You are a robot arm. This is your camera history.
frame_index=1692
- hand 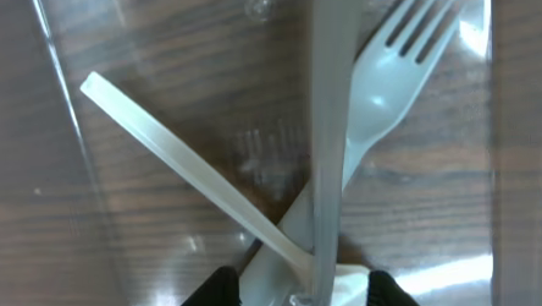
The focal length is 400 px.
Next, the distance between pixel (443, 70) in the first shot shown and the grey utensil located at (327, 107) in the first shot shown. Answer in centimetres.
4.4 cm.
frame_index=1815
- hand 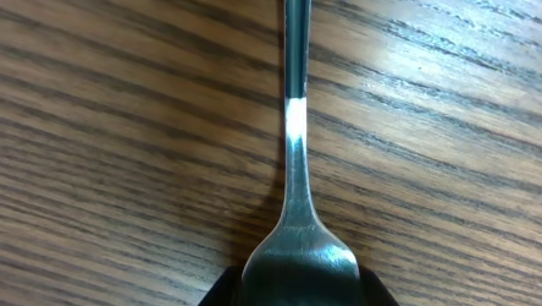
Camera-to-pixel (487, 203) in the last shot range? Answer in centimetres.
8.6 cm.
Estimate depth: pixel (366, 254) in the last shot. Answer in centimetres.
9.3 cm.
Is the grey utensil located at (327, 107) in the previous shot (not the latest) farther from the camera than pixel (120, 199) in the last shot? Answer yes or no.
Yes.
